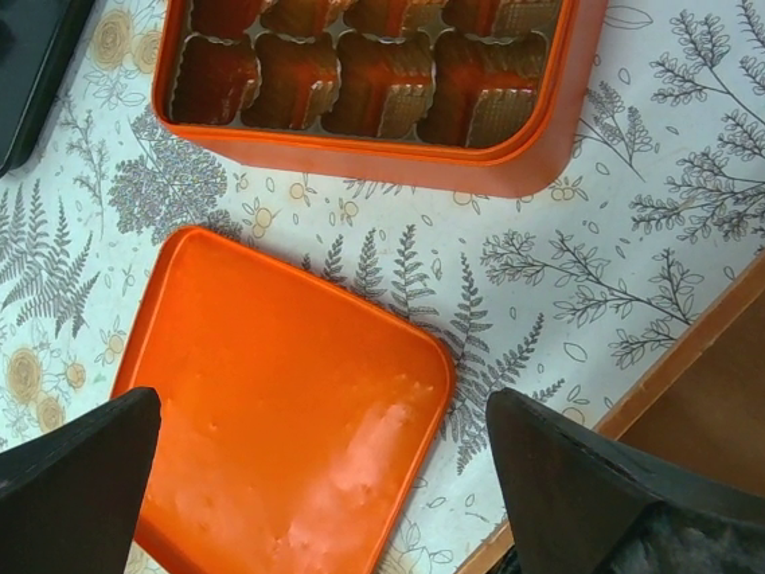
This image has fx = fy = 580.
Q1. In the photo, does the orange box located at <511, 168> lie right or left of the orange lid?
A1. right

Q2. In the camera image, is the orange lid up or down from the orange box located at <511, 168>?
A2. down

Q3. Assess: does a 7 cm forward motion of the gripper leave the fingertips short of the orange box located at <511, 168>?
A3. yes

